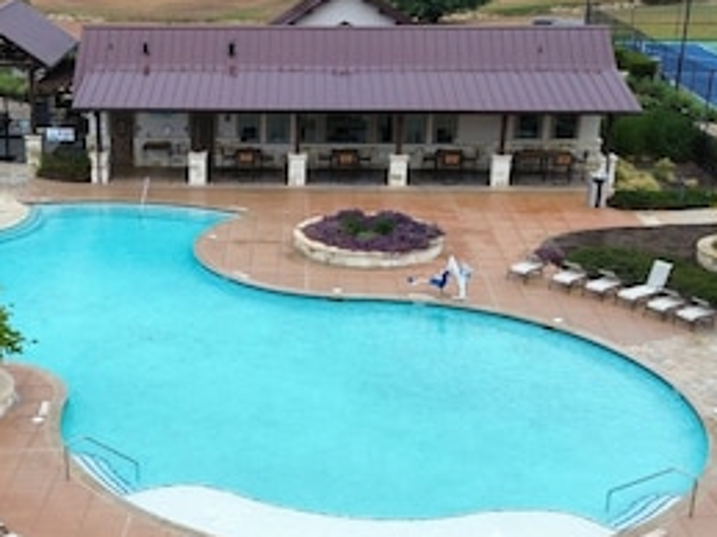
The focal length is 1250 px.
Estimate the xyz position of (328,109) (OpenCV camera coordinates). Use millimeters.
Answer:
(-901, -4460, 35566)

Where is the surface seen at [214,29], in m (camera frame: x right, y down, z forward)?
(-4.36, -7.21, 37.82)

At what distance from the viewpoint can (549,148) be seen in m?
38.4

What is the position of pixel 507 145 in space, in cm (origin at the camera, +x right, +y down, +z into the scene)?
(437, -364, 3836)

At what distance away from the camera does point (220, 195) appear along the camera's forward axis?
117 ft

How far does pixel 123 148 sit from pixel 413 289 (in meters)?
13.6

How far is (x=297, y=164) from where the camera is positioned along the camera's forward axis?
119 feet

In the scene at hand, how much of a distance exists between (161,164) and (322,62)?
227 inches

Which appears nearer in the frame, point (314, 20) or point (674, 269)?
point (674, 269)

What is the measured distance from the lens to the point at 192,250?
31.2 meters

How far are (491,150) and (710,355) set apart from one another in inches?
565

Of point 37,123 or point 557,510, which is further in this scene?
point 37,123

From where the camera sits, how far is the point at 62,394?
2228cm

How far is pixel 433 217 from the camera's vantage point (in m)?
34.0

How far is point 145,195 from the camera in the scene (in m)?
35.4

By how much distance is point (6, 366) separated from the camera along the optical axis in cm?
2353

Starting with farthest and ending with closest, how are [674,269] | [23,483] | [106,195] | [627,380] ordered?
[106,195] > [674,269] > [627,380] > [23,483]

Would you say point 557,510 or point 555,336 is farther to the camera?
point 555,336

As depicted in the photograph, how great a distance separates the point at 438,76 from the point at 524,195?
13.9 ft

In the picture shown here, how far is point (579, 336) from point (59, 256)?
13085mm

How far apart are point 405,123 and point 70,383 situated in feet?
57.7

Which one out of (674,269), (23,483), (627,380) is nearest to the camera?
(23,483)

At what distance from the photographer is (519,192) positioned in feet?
121
